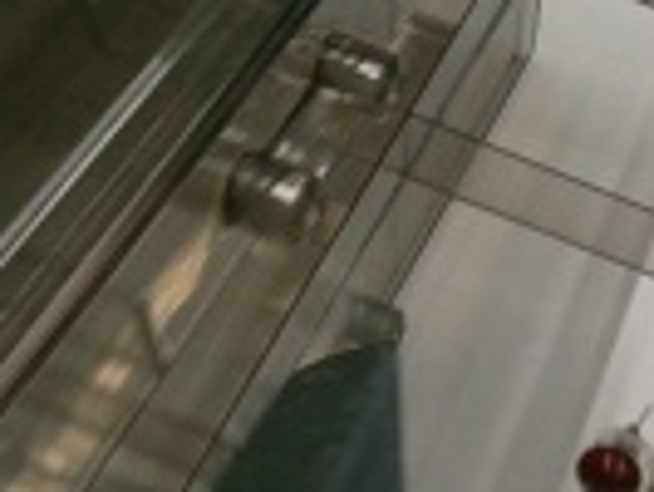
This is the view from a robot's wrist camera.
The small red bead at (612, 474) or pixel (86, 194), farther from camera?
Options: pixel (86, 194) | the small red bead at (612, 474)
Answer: the small red bead at (612, 474)
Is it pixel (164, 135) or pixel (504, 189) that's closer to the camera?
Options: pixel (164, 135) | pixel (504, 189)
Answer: pixel (164, 135)
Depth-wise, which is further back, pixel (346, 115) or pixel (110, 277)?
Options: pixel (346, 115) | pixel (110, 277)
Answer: pixel (346, 115)
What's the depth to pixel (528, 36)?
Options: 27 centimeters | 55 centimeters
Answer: 27 centimeters
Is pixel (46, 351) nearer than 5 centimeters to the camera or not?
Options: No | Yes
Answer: No
